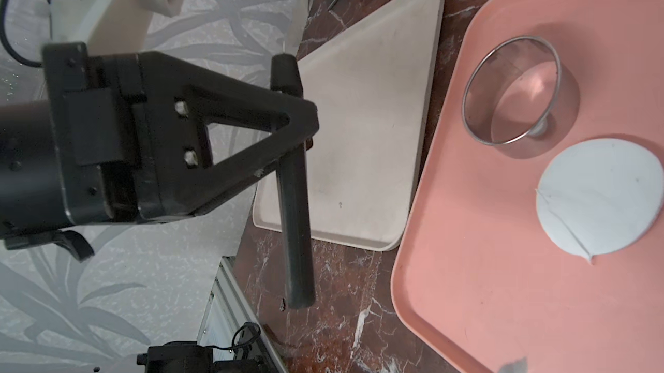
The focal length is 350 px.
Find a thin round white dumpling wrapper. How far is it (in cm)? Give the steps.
Pixel: (599, 197)
Opposite edges: (579, 143), (624, 247)
Span in the image = √((624 - 579)² + (247 - 143)²) = 113 px
True span ≈ 6.2 cm
Depth = focal length · true span / span in the image = 350 · 6.2 / 113 = 19.2 cm
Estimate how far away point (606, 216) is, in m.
0.198
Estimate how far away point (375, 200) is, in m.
0.370
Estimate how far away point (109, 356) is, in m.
0.651
